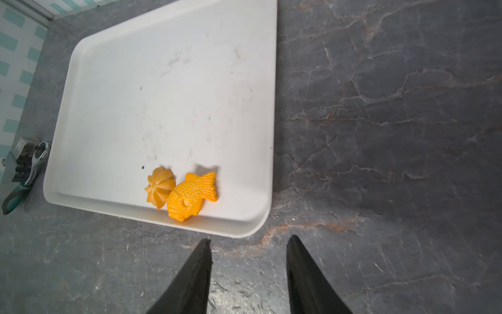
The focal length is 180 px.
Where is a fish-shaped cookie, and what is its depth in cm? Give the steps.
Pixel: (196, 190)
Edges: (167, 198), (216, 194)
Size in pixels = sqrt((216 - 167)^2 + (198 - 194)^2) = 49 px
Actual size: about 5.5 cm
Distance from the camera = focal length * actual size / size in pixels = 180 * 5.5 / 49 = 20.2 cm
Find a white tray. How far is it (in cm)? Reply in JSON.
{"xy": [170, 93], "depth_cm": 23.7}
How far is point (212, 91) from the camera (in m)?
0.21
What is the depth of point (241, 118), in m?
0.19
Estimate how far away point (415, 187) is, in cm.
13.2
